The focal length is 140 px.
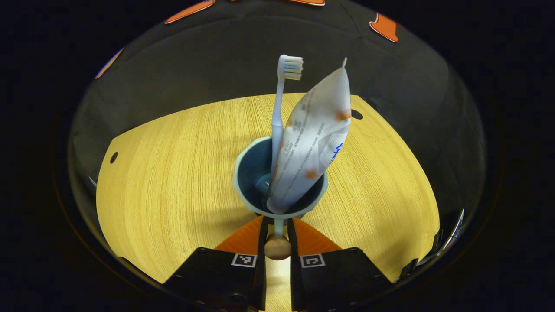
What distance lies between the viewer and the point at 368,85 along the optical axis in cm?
39.4

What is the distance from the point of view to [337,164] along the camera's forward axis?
0.30 metres

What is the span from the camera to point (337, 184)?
275 mm

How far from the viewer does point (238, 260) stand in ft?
0.20

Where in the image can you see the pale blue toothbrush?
(279, 108)

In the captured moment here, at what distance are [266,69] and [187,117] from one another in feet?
0.97

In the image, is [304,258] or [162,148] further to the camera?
[162,148]

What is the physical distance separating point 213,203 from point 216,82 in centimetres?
35.6

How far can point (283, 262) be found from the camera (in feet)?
0.56

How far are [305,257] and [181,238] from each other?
0.26 metres

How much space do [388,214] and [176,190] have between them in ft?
1.60

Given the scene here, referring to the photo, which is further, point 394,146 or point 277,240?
point 394,146

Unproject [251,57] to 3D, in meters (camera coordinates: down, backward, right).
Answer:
(-0.299, -0.262, -0.066)

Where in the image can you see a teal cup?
(251, 173)

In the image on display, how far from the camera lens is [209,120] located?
35.3 cm

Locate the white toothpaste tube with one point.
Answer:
(312, 138)

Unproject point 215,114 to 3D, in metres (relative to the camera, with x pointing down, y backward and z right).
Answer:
(-0.152, -0.365, -0.183)

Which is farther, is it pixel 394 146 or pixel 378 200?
pixel 394 146

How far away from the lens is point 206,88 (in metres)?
0.32

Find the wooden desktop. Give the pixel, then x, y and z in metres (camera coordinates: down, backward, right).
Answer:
(173, 173), at (0.039, -0.262, -0.246)

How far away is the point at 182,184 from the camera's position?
0.25 m
